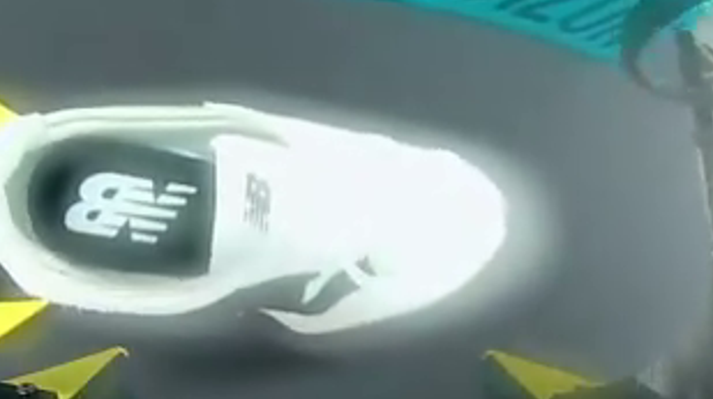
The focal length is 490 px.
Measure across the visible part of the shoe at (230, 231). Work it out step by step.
Actual size ≈ 7.7 cm
Opposite edges: (223, 301), (244, 109)
Size in pixels = √((244 - 223)² + (301 - 109)²) = 193 px
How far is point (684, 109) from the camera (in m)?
0.578
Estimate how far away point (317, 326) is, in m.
0.264
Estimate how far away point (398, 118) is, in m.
0.334
